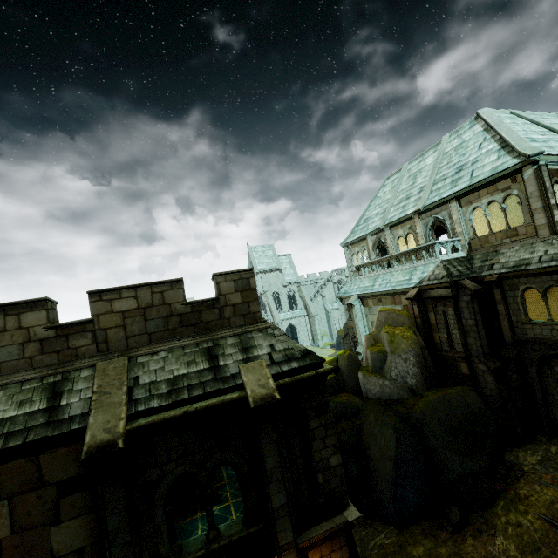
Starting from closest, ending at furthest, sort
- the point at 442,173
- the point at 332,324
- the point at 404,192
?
the point at 442,173 → the point at 404,192 → the point at 332,324

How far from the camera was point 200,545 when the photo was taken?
23.3 feet

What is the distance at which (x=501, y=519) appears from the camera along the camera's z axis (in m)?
11.3

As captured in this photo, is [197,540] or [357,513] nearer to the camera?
[197,540]

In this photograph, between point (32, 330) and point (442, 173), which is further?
point (442, 173)

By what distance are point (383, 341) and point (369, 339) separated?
1284 millimetres

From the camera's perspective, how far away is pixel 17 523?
612 centimetres

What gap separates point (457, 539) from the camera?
11672 millimetres

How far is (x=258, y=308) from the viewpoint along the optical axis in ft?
31.8

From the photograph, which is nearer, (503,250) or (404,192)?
(503,250)

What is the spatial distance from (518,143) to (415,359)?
43.0 ft

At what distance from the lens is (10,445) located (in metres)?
6.25

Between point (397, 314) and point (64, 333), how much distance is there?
16993 mm

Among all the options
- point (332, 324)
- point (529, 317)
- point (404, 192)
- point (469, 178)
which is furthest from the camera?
point (332, 324)

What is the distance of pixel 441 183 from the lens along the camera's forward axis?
20.2m

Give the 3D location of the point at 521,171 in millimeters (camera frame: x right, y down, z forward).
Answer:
(12817, -5684, 14727)

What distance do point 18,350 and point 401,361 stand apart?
16.3 m

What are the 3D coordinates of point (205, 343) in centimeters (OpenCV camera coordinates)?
(-231, 201, 875)

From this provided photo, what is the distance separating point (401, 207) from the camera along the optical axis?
23672 mm

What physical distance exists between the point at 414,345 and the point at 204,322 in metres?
12.0

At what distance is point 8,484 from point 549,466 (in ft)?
65.4

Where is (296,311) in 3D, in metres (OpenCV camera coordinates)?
(3.32, 6.39, 54.50)

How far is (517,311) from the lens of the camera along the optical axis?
1501 cm
